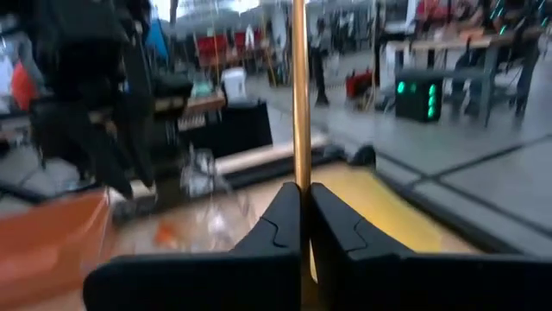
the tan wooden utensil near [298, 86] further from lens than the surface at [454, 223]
No.
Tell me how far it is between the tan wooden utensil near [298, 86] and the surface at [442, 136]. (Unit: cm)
I'd say 306.5 centimetres.
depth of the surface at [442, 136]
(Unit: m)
The depth is 2.699 metres.
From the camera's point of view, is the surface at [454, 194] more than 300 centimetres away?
No.
